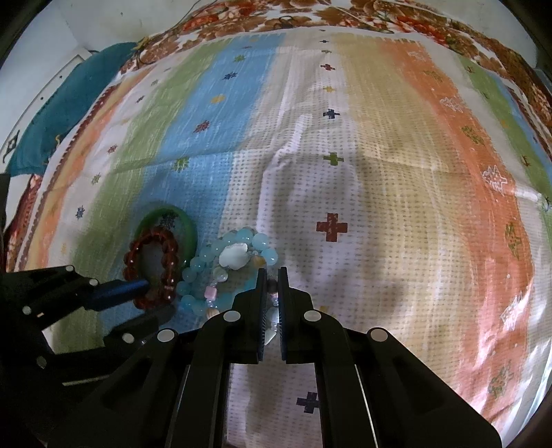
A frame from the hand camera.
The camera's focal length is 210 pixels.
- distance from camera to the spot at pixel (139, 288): 12.9 centimeters
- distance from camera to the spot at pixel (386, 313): 11.1 centimeters
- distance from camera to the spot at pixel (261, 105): 20.5 centimeters
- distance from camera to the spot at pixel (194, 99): 24.3 centimeters
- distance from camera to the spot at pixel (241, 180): 16.8 centimeters
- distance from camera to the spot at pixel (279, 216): 14.8 centimeters
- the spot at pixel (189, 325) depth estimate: 13.2 centimeters
